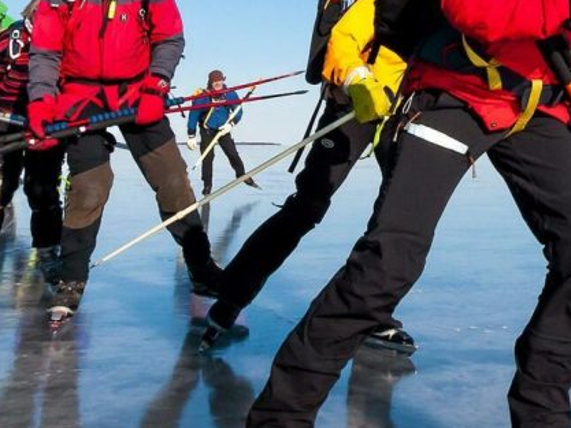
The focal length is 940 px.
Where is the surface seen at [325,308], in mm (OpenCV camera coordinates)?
(117, 270, 2711)

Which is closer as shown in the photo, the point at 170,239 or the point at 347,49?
the point at 347,49

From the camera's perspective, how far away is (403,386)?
3.85 meters

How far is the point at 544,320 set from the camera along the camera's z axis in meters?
2.77

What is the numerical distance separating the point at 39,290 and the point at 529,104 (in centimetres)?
439

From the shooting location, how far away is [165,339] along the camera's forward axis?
478cm

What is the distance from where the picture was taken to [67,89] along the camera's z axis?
18.1ft

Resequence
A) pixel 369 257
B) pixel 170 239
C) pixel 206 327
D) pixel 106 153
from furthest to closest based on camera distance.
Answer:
1. pixel 170 239
2. pixel 106 153
3. pixel 206 327
4. pixel 369 257

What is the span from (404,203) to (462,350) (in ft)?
6.12

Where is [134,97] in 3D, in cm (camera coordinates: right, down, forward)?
(-83, -66, 545)

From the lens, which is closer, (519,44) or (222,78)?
(519,44)

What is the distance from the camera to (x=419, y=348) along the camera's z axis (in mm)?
4444

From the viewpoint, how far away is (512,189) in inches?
116

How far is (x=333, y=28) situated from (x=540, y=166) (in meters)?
1.38

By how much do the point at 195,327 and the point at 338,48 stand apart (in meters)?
2.02

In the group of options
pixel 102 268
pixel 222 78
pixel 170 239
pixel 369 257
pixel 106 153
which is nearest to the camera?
pixel 369 257

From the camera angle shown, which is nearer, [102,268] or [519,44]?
[519,44]

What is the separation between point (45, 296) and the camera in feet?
20.2

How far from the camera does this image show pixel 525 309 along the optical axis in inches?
207

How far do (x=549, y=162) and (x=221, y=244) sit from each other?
616 cm

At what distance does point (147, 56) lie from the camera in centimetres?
558

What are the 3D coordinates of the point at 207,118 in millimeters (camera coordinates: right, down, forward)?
(-1261, -1595, 15823)

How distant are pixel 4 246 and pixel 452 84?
662 cm
